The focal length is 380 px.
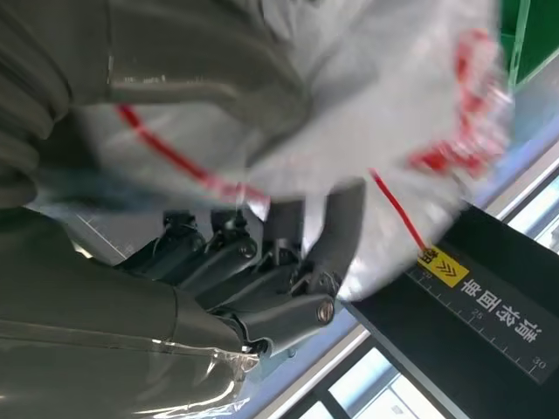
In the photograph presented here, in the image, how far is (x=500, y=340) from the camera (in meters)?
0.265

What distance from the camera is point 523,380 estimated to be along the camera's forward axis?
0.808 ft

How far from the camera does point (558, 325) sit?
0.258m

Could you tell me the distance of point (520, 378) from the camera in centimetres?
24.8

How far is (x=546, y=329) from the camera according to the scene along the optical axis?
0.259 meters

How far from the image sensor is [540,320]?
10.36 inches

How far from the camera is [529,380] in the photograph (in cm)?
24.5

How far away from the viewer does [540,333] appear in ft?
0.848

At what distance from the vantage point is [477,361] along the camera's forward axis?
0.262m
